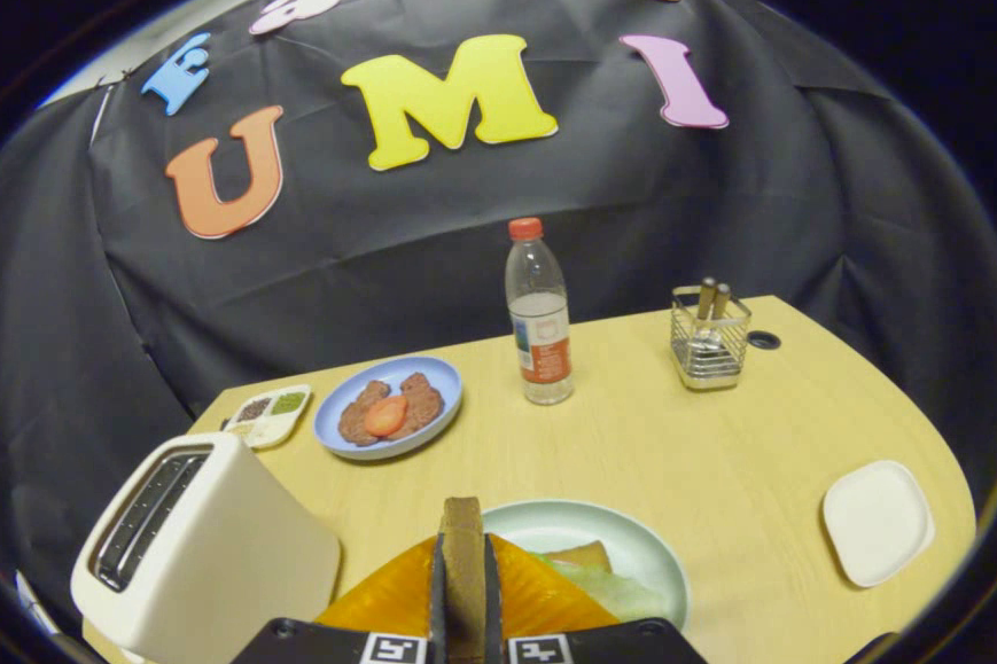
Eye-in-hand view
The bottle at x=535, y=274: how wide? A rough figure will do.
Approximately 6 cm
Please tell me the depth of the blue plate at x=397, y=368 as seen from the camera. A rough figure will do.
Approximately 57 cm
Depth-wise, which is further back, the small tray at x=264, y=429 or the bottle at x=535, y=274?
The small tray
